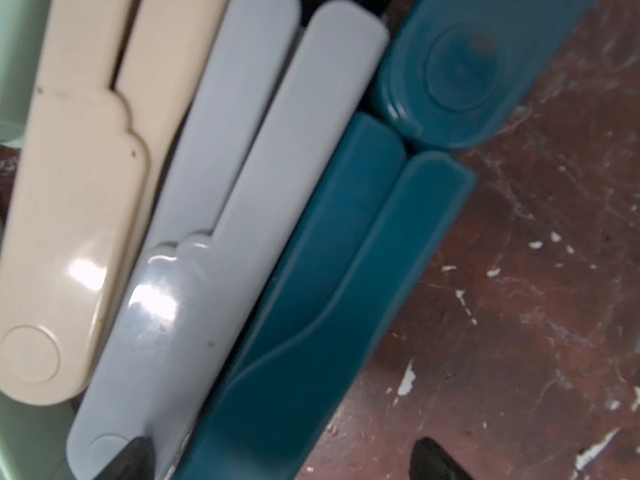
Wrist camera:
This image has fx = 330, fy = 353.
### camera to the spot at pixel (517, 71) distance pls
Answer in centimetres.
8.3 centimetres

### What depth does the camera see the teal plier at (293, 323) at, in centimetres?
8.6 centimetres

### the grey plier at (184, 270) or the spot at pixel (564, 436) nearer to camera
The grey plier at (184, 270)

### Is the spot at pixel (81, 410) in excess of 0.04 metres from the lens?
Yes

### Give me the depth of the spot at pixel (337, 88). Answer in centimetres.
7.9 centimetres

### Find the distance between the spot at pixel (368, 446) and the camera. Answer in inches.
4.9 inches

